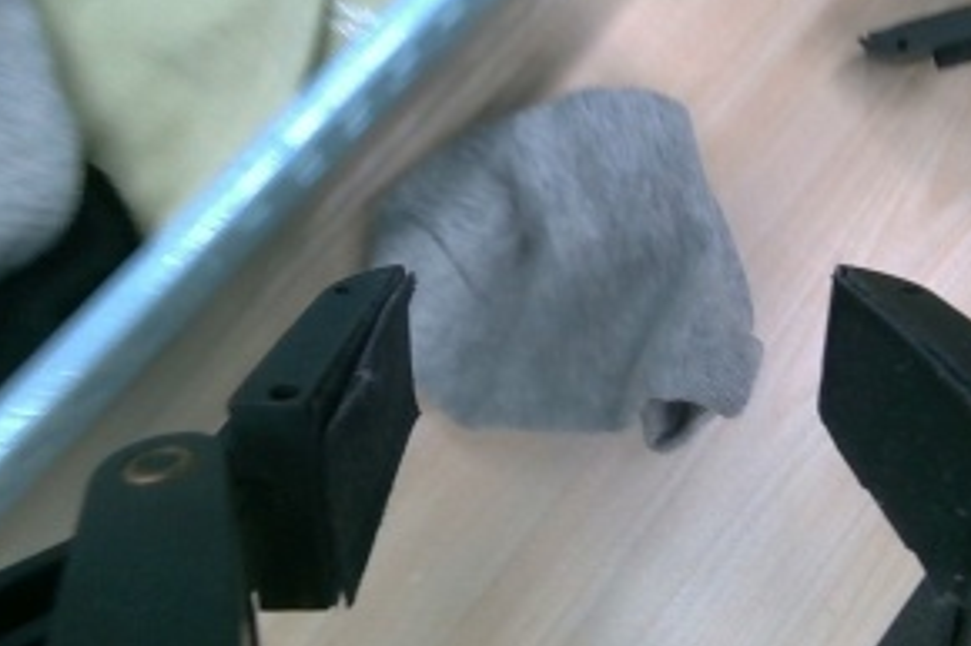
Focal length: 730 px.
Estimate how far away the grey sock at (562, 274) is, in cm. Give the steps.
Physical size ~ 7.3 cm
Endpoints: (508, 121), (616, 427)
Size in the image = sqrt((616 - 508)**2 + (427 - 121)**2) = 324 px
Distance from the camera = focal length * physical size / size in the image = 730 * 7.3 / 324 = 16.4 cm
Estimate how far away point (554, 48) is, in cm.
19.9
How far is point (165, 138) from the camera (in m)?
0.169
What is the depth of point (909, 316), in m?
0.087
